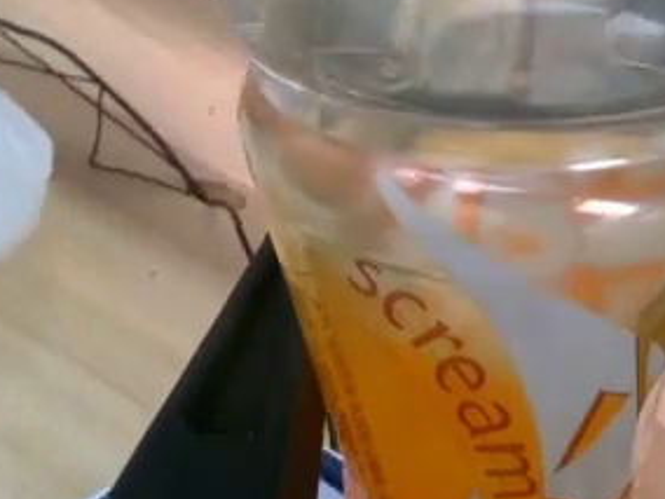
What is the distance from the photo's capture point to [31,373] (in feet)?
1.30

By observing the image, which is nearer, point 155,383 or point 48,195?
point 155,383

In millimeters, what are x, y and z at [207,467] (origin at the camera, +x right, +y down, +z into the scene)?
(-12, 22, 80)

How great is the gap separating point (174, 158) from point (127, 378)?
284 millimetres

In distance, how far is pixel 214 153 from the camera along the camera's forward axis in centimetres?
66.8

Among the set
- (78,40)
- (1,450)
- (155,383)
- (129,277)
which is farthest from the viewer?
(78,40)

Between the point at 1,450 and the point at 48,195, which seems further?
the point at 48,195

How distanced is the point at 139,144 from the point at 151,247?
0.15 m

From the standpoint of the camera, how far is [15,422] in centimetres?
36.5

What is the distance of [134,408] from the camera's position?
1.303 ft

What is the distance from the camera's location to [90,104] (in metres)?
0.67

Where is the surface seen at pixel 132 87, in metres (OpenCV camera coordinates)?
(-0.167, -0.138, 0.687)

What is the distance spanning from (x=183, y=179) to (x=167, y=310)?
0.618ft

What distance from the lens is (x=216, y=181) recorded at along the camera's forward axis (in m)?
0.66

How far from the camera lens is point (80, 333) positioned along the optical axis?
1.417 ft

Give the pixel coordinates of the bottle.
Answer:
(523, 118)

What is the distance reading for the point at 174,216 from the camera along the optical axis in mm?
583

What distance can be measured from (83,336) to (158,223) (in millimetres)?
148
